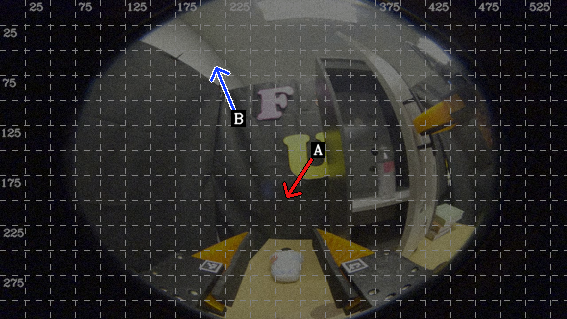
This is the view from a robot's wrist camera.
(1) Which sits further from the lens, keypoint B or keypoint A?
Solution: keypoint B
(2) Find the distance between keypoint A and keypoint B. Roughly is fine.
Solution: 87 inches
